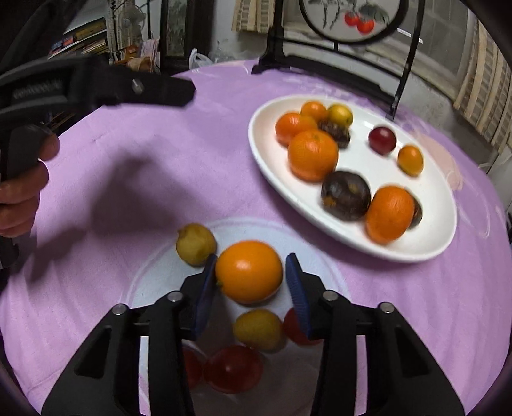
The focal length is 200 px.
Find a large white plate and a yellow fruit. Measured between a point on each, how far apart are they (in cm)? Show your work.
Large white plate: pixel (421, 243), depth ≈ 12.6 cm
Yellow fruit: pixel (195, 244), depth ≈ 11.7 cm
Offset across the image ≈ 18.5 cm
Depth offset = 12.6 − 11.7 = 0.9 cm
Total distance = √(offset across the image² + depth offset²) = √(18.5² + 0.9²) = 18.5 cm
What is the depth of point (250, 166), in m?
0.184
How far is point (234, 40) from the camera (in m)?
1.010
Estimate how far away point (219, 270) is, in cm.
10.2
